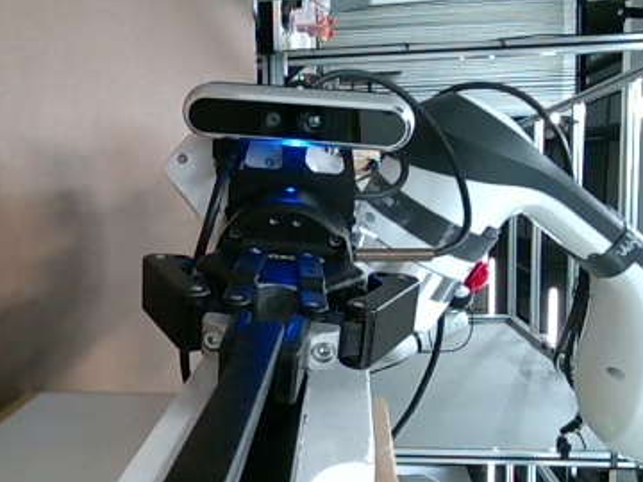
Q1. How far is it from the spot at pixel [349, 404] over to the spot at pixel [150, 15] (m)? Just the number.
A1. 0.543

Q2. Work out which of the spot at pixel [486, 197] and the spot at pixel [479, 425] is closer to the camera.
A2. spot at pixel [486, 197]

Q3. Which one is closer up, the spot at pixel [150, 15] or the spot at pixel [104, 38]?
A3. spot at pixel [104, 38]

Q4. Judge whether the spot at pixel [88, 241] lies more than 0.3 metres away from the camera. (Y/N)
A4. Y

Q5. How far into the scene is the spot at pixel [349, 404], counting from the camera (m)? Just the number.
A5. 0.244

